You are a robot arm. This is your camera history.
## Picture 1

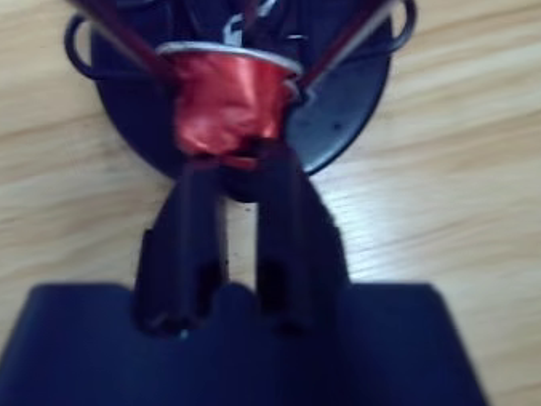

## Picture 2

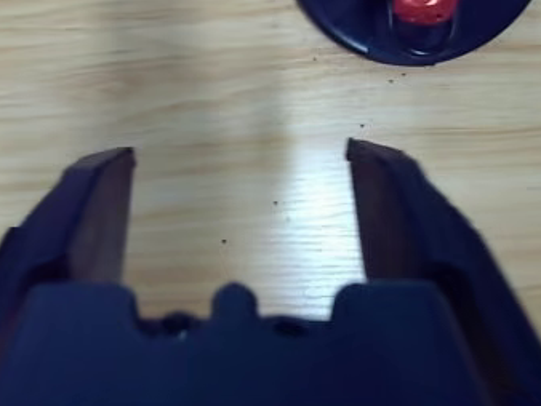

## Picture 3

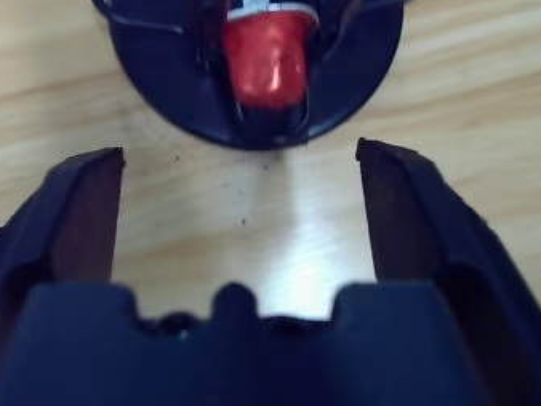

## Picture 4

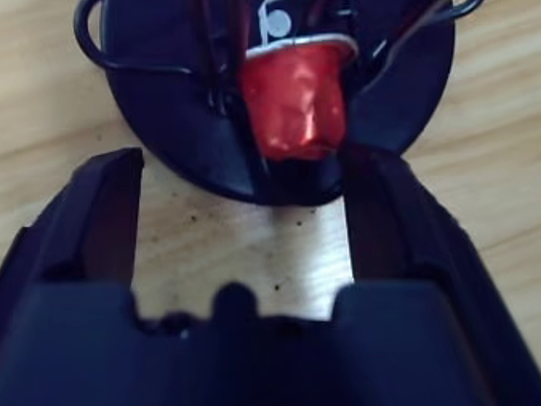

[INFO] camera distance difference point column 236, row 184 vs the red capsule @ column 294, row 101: 0.034 metres
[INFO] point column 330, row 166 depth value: 0.146 metres
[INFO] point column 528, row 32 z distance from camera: 0.160 metres
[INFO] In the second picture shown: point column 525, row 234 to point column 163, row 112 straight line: 0.167 metres
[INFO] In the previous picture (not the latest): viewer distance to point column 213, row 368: 0.051 metres
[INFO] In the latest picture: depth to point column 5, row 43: 0.145 metres
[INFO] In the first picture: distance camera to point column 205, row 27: 0.169 metres
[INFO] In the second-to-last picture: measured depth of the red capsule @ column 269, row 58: 0.140 metres
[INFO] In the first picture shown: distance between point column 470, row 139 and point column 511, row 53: 0.036 metres
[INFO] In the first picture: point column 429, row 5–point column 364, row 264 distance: 0.102 metres
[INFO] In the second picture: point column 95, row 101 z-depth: 0.200 metres
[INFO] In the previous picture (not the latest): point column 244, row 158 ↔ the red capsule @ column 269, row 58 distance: 0.049 metres
